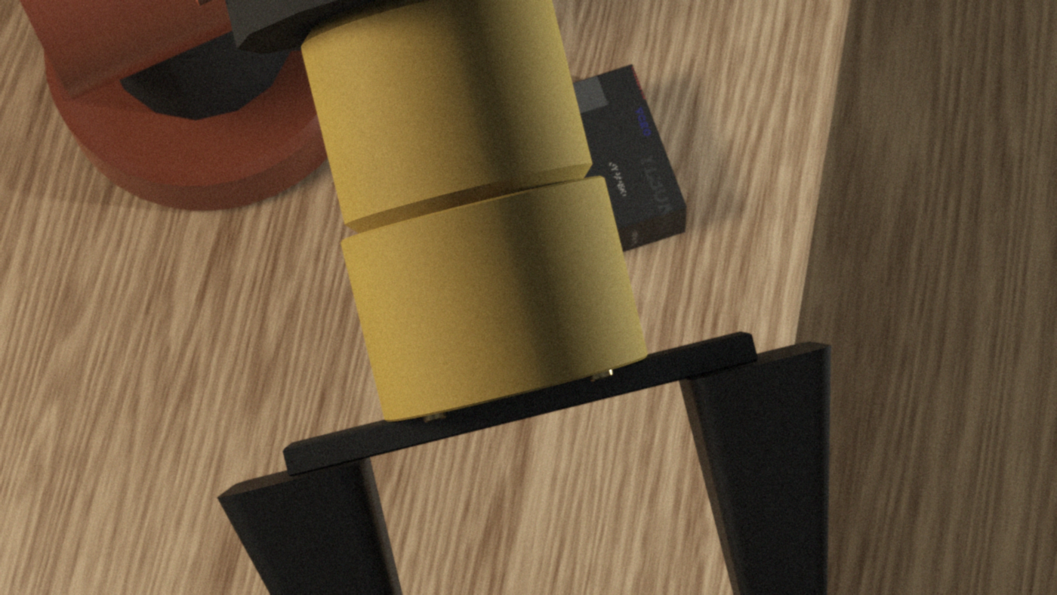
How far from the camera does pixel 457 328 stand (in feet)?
1.404

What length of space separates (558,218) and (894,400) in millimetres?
1311

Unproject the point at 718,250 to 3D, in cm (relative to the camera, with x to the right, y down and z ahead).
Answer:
(7.8, -1.9, 90.5)

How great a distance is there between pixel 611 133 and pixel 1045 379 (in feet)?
2.969

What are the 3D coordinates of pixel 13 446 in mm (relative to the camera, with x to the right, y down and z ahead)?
(-207, 60, 891)

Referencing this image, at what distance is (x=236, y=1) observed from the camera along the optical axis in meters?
0.440

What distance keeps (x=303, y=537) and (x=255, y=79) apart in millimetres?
474

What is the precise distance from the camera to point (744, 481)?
17.31 inches

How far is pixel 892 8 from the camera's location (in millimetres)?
1822

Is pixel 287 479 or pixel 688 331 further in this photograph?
pixel 688 331

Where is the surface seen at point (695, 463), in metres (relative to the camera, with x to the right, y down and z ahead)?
(0.066, 0.066, 0.875)

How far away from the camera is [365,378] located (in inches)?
35.17

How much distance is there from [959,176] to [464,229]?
139.2cm

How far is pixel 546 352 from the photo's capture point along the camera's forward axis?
42.8 centimetres

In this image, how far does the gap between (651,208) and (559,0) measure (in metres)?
0.118

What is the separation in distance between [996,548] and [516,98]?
1305 millimetres

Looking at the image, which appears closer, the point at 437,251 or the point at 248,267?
the point at 437,251

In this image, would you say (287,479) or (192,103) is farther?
(192,103)

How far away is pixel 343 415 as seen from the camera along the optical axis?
88.9 centimetres

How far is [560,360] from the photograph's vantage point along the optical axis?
429 mm

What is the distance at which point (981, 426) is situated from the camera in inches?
66.91
